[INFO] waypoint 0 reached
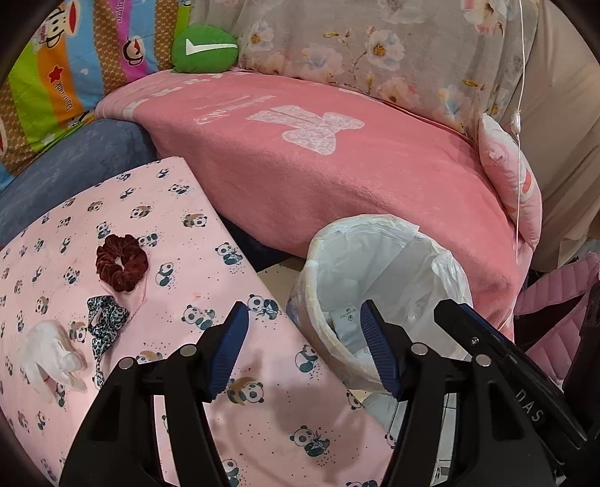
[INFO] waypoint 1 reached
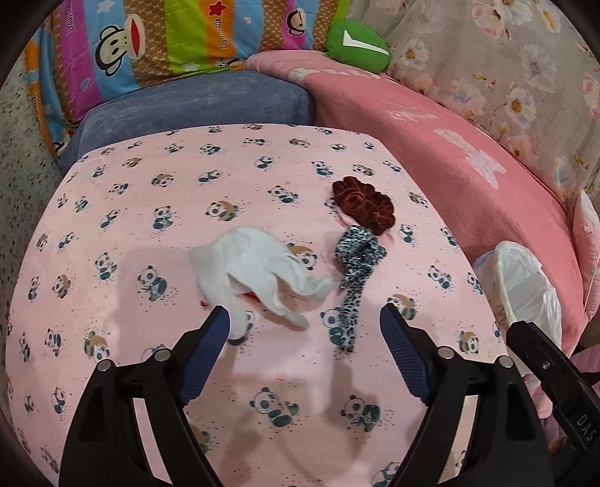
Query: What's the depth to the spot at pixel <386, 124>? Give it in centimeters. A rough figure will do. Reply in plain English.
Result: Approximately 47 centimetres.
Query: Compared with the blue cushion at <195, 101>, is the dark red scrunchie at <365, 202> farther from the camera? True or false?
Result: false
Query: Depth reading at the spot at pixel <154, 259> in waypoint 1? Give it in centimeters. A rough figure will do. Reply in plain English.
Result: Depth: 19 centimetres.
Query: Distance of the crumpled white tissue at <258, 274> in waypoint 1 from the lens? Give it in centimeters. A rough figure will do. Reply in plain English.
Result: That's 18 centimetres.
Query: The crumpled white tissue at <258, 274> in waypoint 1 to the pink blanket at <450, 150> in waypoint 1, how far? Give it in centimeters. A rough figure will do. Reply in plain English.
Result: ~48 centimetres
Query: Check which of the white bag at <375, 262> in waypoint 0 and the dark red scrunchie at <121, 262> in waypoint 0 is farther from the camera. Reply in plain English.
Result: The white bag is deeper.
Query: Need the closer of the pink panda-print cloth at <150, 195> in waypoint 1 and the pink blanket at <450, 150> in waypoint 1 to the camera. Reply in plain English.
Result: The pink panda-print cloth is closest.
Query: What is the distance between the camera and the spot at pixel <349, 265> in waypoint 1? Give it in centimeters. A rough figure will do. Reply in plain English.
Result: Roughly 21 centimetres.
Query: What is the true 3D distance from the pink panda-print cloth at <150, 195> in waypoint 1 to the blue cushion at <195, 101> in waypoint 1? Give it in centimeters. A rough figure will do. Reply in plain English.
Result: That's roughly 38 centimetres.
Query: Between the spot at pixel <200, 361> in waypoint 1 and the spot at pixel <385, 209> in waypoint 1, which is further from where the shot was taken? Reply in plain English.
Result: The farther one is the spot at pixel <385, 209> in waypoint 1.
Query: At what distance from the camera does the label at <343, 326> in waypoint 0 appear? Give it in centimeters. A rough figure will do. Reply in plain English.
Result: Roughly 40 centimetres from the viewpoint.
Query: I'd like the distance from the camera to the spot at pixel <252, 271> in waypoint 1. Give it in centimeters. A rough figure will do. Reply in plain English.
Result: It's roughly 17 centimetres from the lens.
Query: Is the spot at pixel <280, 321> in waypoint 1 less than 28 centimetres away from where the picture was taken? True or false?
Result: true
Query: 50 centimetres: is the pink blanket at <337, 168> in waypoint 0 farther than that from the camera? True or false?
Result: false
